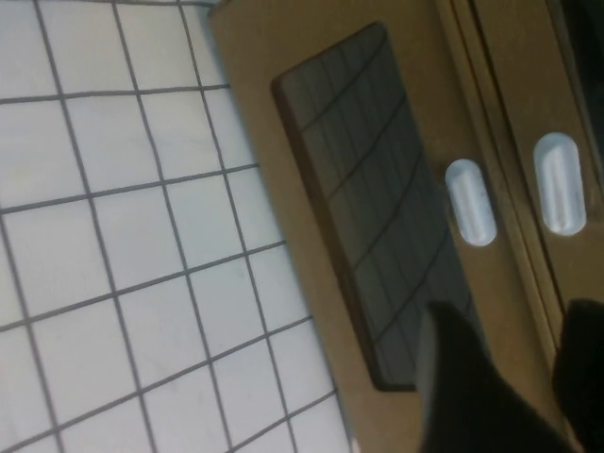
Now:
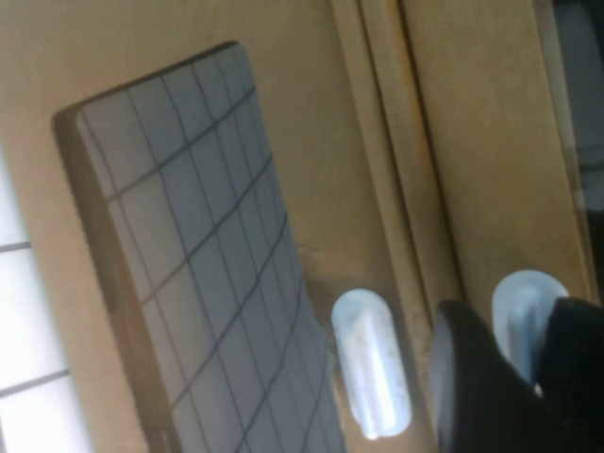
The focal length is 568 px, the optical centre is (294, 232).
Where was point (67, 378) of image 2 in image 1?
[283, 248]
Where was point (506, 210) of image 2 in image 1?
[538, 98]
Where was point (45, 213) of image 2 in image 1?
[267, 143]
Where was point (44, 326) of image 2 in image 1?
[268, 215]
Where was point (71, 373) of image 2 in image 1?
[286, 243]
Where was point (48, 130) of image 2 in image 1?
[267, 91]
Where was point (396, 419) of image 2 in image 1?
[487, 233]
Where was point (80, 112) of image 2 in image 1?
[285, 77]
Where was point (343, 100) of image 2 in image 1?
[443, 47]
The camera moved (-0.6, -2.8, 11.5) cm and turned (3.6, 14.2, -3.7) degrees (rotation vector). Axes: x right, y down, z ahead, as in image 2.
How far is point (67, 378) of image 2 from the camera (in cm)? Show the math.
Same point in image 1: (283, 248)
Lens distortion: small
Without the rotation = (283, 248) rotated by (-3.6, -14.2, 3.7) degrees = (136, 280)
Disparity in y = 280 − 378 = -98 px
Pixels from centre = 280 − 232 = 48 px
Depth = (focal length × move down − pixels from centre × move ahead) ÷ disparity = (568 × (-2.8) − 48 × 11.5) ÷ (-98) = (-1590.4 − 552) ÷ (-98) = -2142.4 ÷ (-98) = 21.9 cm
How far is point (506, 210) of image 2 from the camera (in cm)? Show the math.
Same point in image 1: (538, 98)
Lens distortion: small
Without the rotation = (538, 98) rotated by (-3.6, -14.2, 3.7) degrees = (389, 154)
Disparity in x = 389 − 506 = -117 px
Pixels from centre = 389 − 294 = 95 px
Depth = (focal length × move right − pixels from centre × move ahead) ÷ disparity = (568 × (-0.6) − 95 × 11.5) ÷ (-117) = (-340.8 − 1092.5) ÷ (-117) = -1433.3 ÷ (-117) = 12.3 cm
